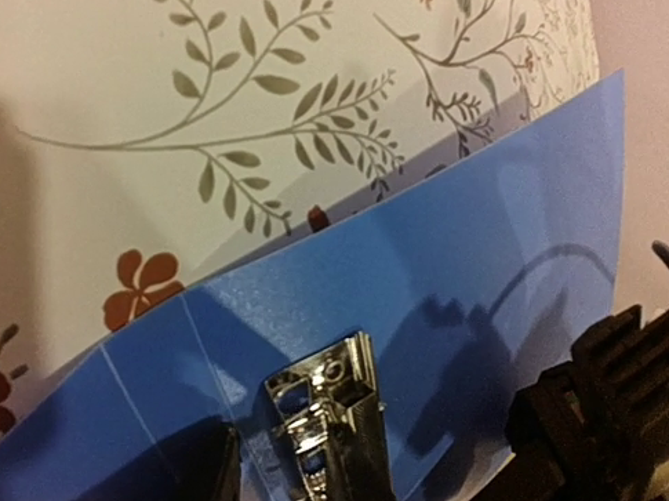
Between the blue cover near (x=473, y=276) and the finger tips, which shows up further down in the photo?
The finger tips are further down in the photo.
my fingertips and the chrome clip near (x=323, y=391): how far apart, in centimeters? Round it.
Looks like 2 centimeters.
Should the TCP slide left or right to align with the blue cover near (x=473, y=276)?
The answer is right.
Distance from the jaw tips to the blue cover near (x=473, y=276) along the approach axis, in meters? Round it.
Approx. 0.06 meters.
